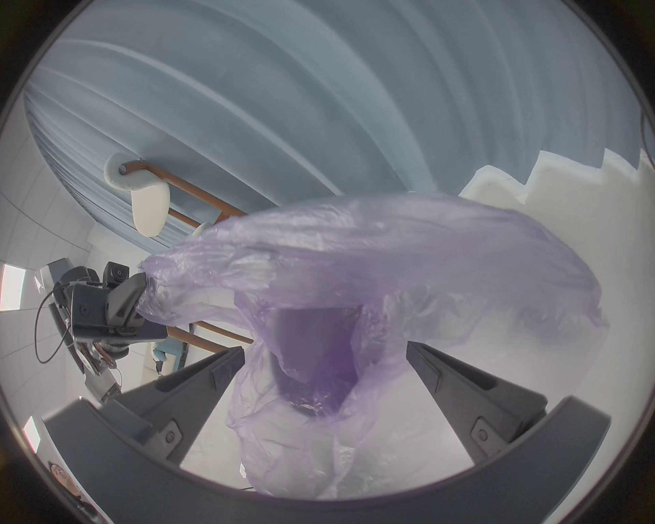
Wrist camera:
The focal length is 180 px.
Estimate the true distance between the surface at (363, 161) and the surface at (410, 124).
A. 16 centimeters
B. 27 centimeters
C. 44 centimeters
A
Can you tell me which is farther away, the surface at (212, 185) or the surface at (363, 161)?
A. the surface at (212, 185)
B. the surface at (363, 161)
A
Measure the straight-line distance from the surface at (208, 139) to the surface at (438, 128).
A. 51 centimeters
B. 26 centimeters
A
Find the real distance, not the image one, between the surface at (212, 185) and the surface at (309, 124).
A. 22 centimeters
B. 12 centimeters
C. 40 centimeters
C
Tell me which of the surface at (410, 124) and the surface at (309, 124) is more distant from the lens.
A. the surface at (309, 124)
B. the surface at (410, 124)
A
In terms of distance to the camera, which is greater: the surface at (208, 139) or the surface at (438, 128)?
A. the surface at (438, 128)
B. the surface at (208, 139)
B
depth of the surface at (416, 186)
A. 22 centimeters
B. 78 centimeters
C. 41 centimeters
C
